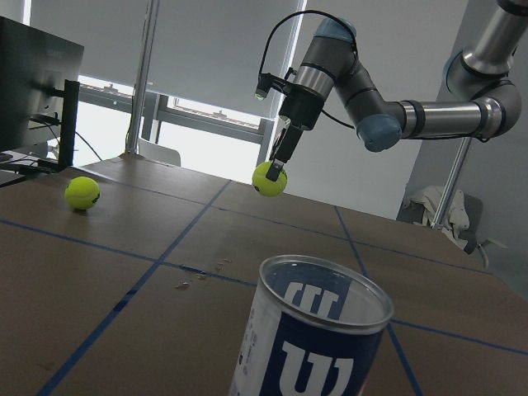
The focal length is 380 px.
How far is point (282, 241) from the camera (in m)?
0.907
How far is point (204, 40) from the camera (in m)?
2.499
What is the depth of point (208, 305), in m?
0.561
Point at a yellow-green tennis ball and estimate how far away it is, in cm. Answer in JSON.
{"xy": [268, 189], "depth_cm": 70.1}
